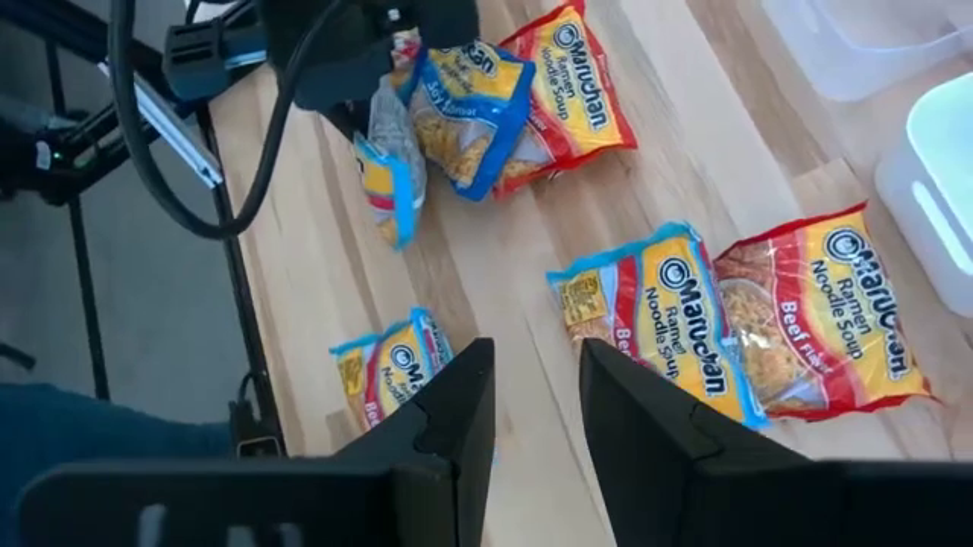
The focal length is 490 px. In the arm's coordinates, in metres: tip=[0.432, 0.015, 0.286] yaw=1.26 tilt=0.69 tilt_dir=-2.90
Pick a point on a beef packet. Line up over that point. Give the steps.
Beef packet: pixel (806, 286)
Where the gripper would land: (658, 375)
Gap right in the picture ≈ 0.097 m
Gap up in the picture ≈ 0.056 m
Picture right, in the arm's axes = (cos(yaw), sin(yaw)) = (cos(1.26), sin(1.26)) = (0.306, 0.952)
Picture up, in the arm's axes = (-sin(yaw), cos(yaw)) = (-0.952, 0.306)
Move = gap right · picture right + gap up · picture up = 0.097 · (0.306, 0.952) + 0.056 · (-0.952, 0.306) = (-0.024, 0.109) m
New position = tip + move = (0.432, 0.015) + (-0.024, 0.109) = (0.408, 0.124) m
Distance to move = √((-0.024)² + 0.109²) = 0.112 m
Lined up before the move (within 0.02 m)? 0.112 ≥ 0.02, so no
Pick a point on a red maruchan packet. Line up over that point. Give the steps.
Red maruchan packet: pixel (579, 128)
Where the gripper would land: (658, 375)
Gap right in the picture ≈ -0.042 m
Gap up in the picture ≈ 0.187 m
Picture right, in the arm's axes = (cos(yaw), sin(yaw)) = (cos(1.26), sin(1.26)) = (0.306, 0.952)
Picture up, in the arm's axes = (-sin(yaw), cos(yaw)) = (-0.952, 0.306)
Move = gap right · picture right + gap up · picture up = -0.042 · (0.306, 0.952) + 0.187 · (-0.952, 0.306) = (-0.191, 0.017) m
New position = tip + move = (0.432, 0.015) + (-0.191, 0.017) = (0.241, 0.032) m
Distance to move = √((-0.191)² + 0.017²) = 0.192 m
Lined up before the move (within 0.02 m)? 0.192 ≥ 0.02, so no
